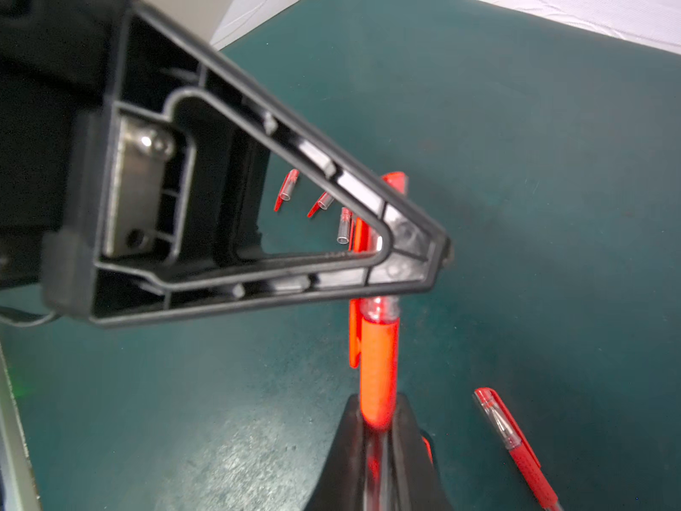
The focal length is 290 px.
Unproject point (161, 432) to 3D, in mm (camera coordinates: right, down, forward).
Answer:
(-132, 123, 232)

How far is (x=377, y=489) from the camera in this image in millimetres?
61

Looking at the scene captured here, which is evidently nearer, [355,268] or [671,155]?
[355,268]

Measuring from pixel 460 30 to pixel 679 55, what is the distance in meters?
0.27

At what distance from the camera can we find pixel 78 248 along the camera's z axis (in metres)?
0.07

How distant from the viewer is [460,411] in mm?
193

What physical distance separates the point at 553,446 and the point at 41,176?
260mm

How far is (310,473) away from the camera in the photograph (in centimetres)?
19.8

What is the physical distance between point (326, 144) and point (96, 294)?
6.3 centimetres

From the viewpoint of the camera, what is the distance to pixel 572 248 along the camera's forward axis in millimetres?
226

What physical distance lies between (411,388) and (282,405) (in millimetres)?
97

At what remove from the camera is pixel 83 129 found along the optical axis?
0.218ft

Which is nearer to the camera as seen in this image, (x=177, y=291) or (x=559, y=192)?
(x=177, y=291)

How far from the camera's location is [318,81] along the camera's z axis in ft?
1.35

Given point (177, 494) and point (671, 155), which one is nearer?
point (177, 494)

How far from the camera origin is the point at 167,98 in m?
0.07

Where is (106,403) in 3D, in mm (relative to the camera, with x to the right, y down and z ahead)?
(-185, 109, 253)
